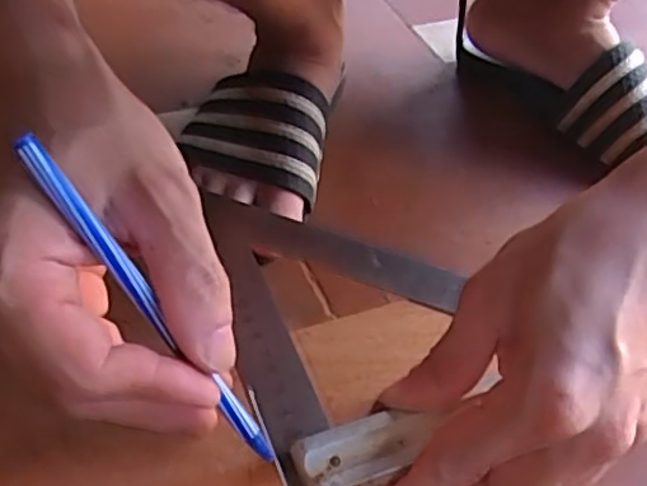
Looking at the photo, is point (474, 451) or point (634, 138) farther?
point (634, 138)

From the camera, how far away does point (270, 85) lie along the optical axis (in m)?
0.502

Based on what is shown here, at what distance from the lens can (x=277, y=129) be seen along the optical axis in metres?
0.495

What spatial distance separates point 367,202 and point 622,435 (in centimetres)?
32.8

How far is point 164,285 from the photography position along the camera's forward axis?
24.4 centimetres

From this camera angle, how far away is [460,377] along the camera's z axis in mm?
267

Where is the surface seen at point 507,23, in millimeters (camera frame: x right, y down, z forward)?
(155, -184, 606)

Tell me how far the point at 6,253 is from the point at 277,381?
0.117 m

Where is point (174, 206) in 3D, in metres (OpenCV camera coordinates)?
(-0.049, -0.012, 0.244)

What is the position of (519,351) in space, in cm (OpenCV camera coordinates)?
(6.6, 3.7, 24.0)

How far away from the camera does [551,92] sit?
0.617 meters

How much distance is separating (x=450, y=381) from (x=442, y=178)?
32.4cm

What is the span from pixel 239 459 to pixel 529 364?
11.4 centimetres

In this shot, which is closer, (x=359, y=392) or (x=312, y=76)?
(x=359, y=392)

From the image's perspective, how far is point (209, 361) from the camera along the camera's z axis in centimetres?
24.4

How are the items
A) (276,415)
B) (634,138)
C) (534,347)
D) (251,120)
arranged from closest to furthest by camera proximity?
(534,347) < (276,415) < (251,120) < (634,138)

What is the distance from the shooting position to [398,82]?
0.667 m

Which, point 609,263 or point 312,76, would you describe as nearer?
point 609,263

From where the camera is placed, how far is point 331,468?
0.263m

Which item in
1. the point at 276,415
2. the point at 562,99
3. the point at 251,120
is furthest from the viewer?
the point at 562,99

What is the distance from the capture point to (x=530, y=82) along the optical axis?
2.075 feet

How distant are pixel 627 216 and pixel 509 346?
0.060 metres

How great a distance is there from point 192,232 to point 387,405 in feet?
0.334
